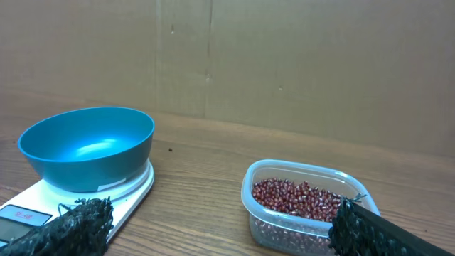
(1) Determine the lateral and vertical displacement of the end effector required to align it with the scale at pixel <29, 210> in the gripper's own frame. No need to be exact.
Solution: The sideways and vertical offset from the gripper's axis to the scale at pixel <29, 210> is 10in to the left and 6in down.
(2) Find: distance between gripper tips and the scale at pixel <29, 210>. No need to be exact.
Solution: Straight-line range from the fingertips to the scale at pixel <29, 210>: 13in.
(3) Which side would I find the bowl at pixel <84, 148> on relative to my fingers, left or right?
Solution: To reach the bowl at pixel <84, 148>, the hand has to go left.
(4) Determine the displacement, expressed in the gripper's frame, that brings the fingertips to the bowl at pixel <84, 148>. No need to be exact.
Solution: The hand-frame displacement from the fingertips to the bowl at pixel <84, 148> is 9in to the left, 5in down and 10in forward.
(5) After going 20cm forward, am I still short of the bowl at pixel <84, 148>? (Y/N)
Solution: Y.
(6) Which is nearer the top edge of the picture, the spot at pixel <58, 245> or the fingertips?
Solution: The fingertips are closer to the top edge than the spot at pixel <58, 245>.
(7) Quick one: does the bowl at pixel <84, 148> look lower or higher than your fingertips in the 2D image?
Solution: In the 2D image, the bowl at pixel <84, 148> appears higher than the fingertips.
